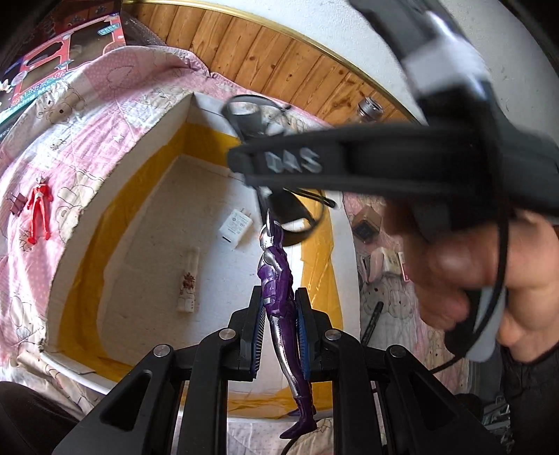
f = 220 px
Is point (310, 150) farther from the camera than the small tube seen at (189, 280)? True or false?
False.

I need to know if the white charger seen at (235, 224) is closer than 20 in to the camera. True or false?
True.

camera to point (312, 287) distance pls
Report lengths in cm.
24.7

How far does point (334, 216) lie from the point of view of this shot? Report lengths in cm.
25.1

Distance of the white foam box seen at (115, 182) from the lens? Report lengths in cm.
13.1

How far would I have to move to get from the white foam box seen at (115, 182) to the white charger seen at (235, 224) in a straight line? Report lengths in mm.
162

